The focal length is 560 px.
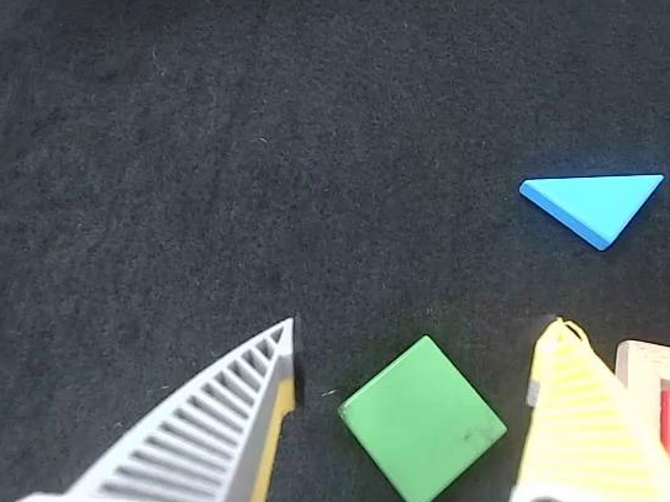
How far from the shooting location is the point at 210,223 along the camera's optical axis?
193mm

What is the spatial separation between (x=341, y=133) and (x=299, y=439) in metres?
0.107

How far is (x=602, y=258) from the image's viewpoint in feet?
0.616

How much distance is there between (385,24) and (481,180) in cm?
7.7

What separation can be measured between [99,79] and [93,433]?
0.428ft

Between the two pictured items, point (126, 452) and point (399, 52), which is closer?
point (126, 452)

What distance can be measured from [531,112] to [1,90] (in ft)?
0.656

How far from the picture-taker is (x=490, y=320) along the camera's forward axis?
0.593 ft

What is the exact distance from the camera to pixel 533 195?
0.193 m

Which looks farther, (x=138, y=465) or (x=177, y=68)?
(x=177, y=68)

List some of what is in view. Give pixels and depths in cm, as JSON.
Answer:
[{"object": "green square", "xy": [422, 421], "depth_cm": 16.2}]

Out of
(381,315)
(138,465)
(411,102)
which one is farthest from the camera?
(411,102)

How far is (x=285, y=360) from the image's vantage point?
0.371 feet

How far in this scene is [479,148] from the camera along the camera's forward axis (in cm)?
20.3

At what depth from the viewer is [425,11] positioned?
226 mm

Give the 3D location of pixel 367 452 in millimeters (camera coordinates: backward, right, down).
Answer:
(-166, 9, 59)

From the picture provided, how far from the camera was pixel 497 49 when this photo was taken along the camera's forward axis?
0.717 ft

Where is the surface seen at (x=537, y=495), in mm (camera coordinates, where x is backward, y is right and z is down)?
(-77, 27, 33)
